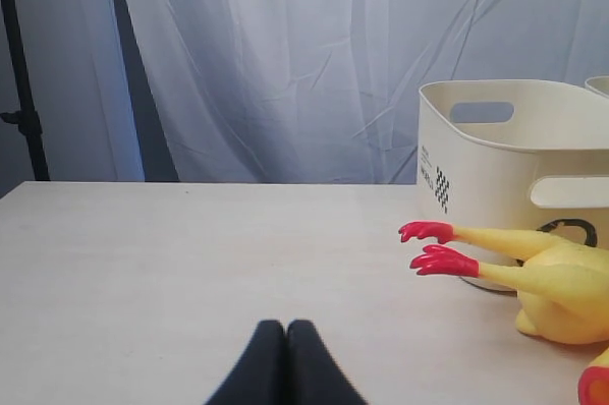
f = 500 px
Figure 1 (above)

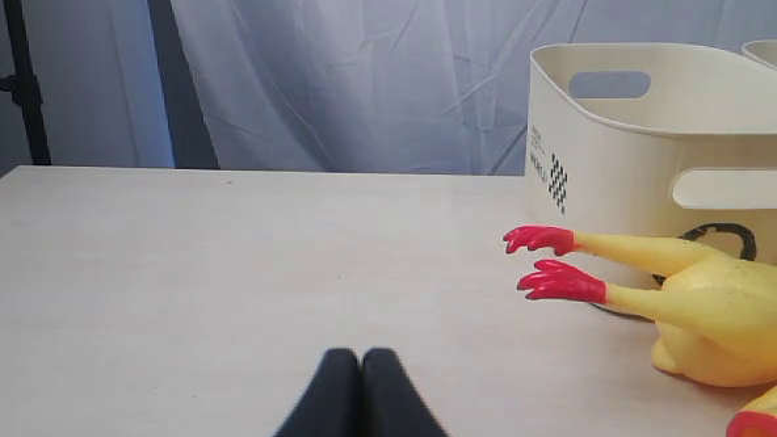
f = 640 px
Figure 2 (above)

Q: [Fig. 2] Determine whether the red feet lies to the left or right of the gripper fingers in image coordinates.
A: right
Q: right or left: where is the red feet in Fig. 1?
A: right
